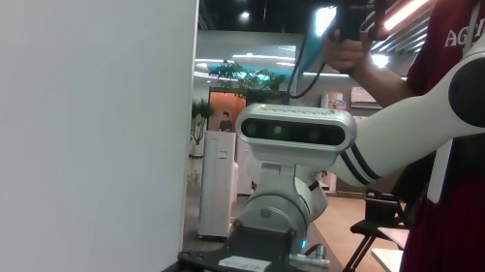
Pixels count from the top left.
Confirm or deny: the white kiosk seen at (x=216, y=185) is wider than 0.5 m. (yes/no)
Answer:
no
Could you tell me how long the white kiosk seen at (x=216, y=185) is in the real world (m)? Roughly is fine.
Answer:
0.8
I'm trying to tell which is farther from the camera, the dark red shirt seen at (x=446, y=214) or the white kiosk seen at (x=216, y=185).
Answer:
white kiosk
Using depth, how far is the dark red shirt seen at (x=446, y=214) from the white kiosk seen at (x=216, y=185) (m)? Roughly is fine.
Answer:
3.4
